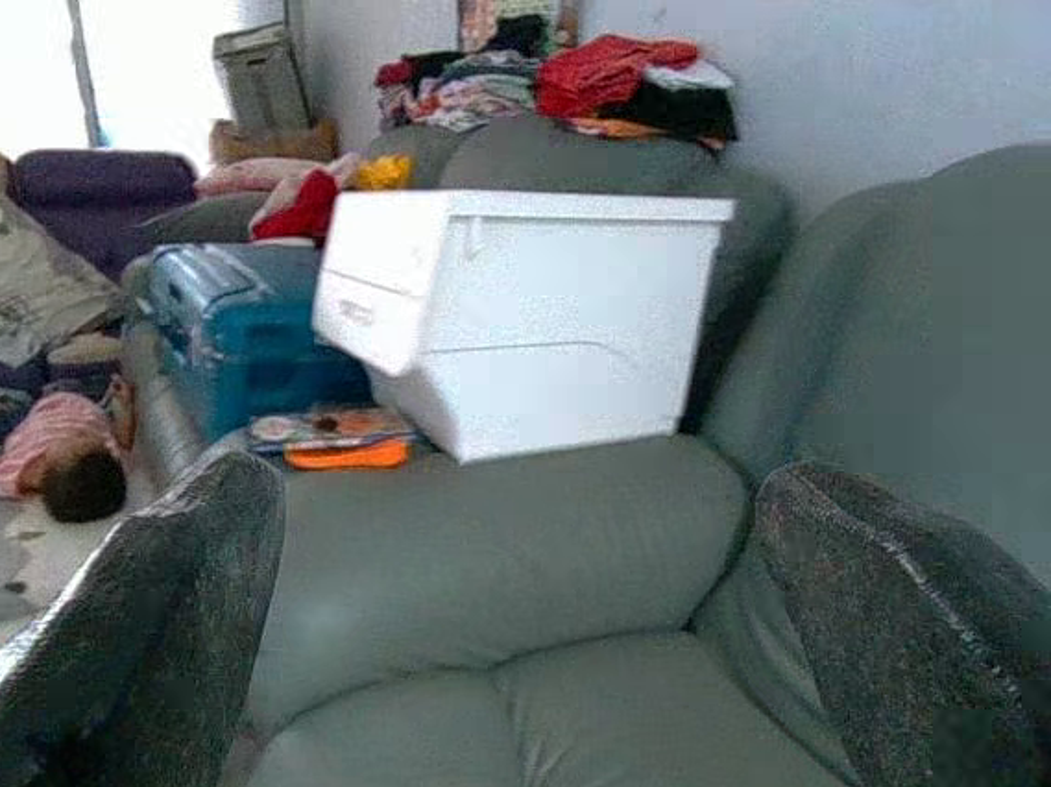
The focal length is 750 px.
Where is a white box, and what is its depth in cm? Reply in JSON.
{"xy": [516, 314], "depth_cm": 78.1}
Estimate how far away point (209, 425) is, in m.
1.063
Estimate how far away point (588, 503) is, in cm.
80.1
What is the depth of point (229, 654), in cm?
8.1
